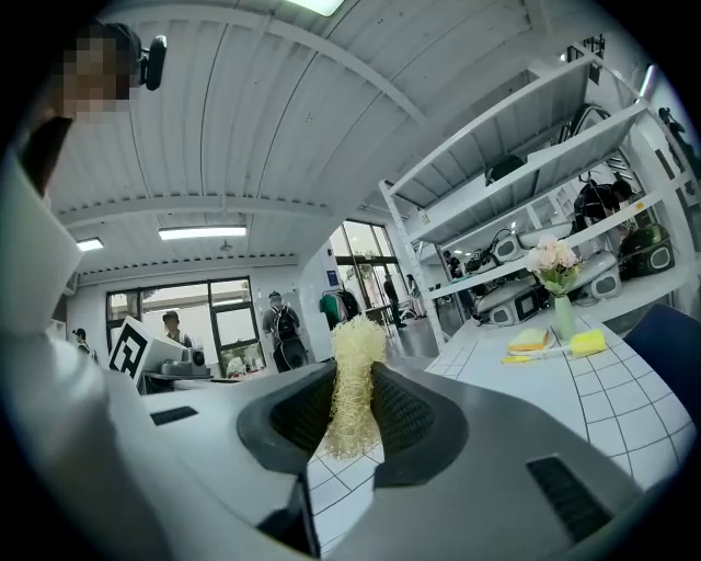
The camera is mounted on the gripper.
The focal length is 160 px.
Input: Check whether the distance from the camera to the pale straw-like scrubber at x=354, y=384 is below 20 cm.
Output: Yes
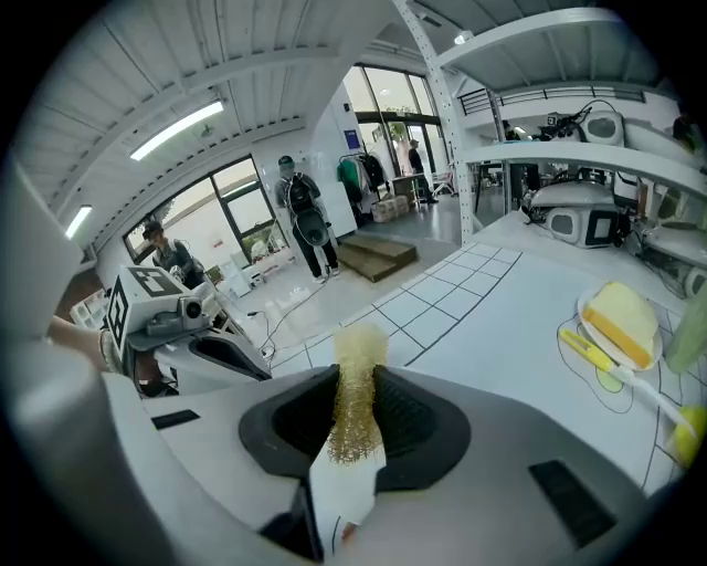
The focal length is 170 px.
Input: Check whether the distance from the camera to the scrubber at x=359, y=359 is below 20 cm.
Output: Yes
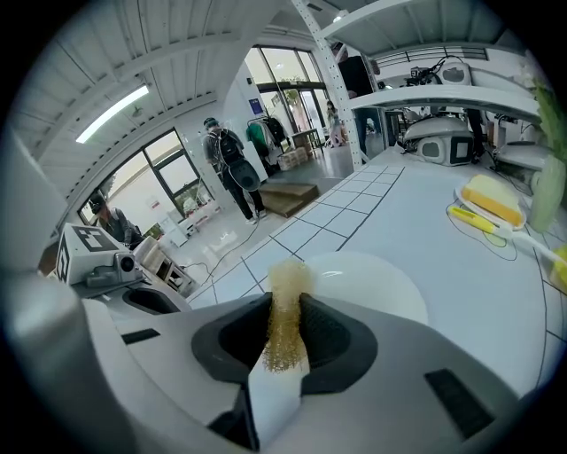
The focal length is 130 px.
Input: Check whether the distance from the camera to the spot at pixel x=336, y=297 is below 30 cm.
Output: Yes
